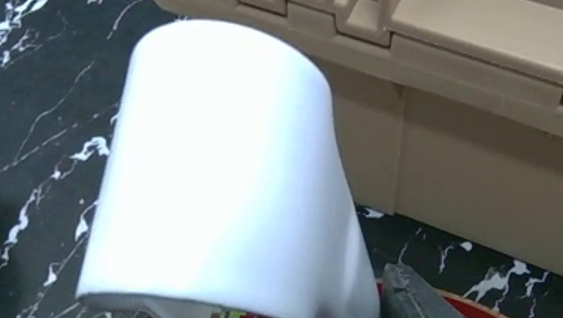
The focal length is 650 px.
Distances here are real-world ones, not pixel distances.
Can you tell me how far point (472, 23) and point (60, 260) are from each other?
278mm

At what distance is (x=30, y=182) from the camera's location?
1.360 feet

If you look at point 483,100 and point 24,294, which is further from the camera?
point 24,294

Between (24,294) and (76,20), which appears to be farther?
(76,20)

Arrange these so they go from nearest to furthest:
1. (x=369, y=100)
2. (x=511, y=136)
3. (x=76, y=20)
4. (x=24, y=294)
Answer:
(x=511, y=136) → (x=369, y=100) → (x=24, y=294) → (x=76, y=20)

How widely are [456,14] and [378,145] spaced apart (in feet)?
0.41

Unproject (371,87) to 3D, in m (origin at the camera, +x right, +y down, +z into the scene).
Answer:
(0.039, -0.031, 0.281)

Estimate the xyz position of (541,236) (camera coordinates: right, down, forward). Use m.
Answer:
(0.131, 0.039, 0.317)

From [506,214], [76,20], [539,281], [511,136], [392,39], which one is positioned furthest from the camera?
[76,20]

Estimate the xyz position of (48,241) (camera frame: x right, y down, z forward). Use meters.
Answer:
(-0.137, 0.049, 0.389)

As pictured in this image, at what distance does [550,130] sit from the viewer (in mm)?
215

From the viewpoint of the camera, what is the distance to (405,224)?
0.38 m

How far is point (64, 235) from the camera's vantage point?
0.39m

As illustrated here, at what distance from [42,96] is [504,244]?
0.32 m

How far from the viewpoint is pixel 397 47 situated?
21.9 centimetres

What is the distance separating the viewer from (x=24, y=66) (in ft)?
1.55

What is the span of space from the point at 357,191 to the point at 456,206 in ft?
0.20

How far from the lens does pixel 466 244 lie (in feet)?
1.20

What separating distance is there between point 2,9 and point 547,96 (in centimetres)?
43.3

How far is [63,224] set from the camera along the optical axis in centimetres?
39.5

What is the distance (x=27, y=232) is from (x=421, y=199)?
234 mm

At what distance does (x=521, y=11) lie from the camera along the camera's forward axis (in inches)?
8.01
